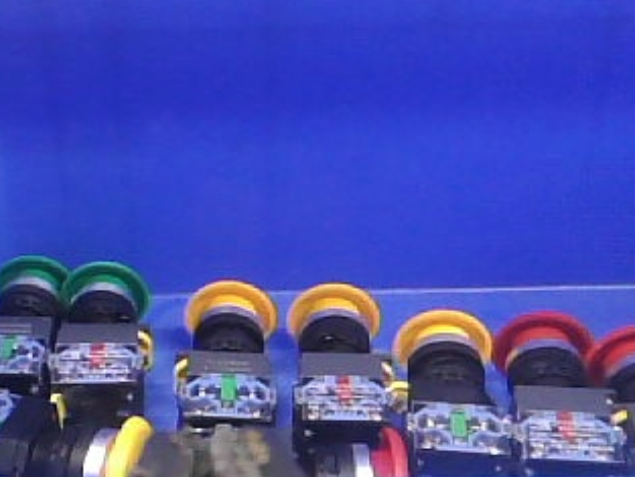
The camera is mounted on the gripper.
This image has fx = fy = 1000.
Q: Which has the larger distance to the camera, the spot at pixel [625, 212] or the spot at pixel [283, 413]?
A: The spot at pixel [625, 212].
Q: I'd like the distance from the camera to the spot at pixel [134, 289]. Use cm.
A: About 42.0 cm.
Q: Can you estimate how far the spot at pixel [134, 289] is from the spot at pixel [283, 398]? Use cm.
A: About 7.9 cm.
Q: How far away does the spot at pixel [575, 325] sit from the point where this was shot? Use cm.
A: About 39.5 cm.
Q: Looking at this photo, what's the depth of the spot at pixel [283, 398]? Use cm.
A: About 40.0 cm.
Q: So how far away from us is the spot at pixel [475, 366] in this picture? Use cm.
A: About 38.2 cm.
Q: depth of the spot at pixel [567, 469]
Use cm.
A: About 34.4 cm.
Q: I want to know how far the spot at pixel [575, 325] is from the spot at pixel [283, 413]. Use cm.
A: About 11.6 cm.
